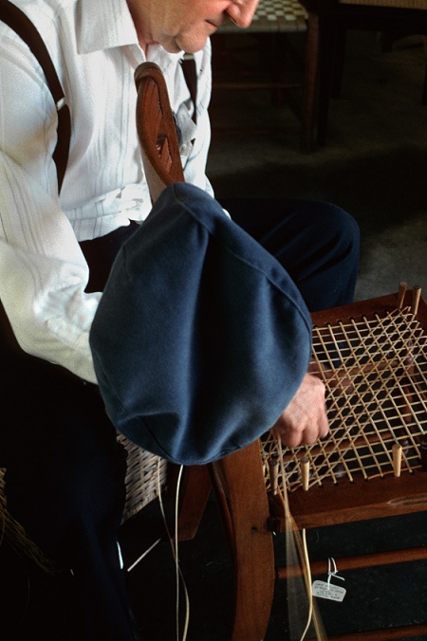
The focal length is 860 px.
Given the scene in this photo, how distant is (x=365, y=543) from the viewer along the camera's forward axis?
186 centimetres

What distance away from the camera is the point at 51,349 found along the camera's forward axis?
1.31m

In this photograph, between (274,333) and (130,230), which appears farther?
(130,230)

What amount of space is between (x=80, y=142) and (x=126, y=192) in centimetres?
22

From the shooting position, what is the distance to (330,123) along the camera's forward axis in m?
3.55

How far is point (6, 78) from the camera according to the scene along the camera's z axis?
125 cm

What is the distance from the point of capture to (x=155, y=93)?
3.55 feet

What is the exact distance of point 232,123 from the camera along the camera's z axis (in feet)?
11.7

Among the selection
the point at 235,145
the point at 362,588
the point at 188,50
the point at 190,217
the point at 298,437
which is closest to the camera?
the point at 190,217

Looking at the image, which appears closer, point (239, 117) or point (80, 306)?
point (80, 306)

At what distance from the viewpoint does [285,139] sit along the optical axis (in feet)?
11.3

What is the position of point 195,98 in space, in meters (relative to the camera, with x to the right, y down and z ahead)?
(-0.04, -0.45, 1.71)

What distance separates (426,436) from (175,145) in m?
0.61

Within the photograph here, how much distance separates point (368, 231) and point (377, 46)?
1.82 meters

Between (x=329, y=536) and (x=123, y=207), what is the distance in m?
0.84

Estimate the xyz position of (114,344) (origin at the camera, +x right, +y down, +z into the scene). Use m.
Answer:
(-0.10, 0.02, 0.87)

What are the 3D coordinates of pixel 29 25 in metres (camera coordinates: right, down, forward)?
(-0.28, -0.45, 1.28)

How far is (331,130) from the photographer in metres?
3.51

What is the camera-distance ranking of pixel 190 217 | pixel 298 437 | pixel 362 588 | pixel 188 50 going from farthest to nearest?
pixel 362 588
pixel 188 50
pixel 298 437
pixel 190 217

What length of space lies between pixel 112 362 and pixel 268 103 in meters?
3.06

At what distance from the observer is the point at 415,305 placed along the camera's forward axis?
5.22 feet

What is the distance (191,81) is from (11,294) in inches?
25.2

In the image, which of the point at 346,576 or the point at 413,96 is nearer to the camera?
the point at 346,576
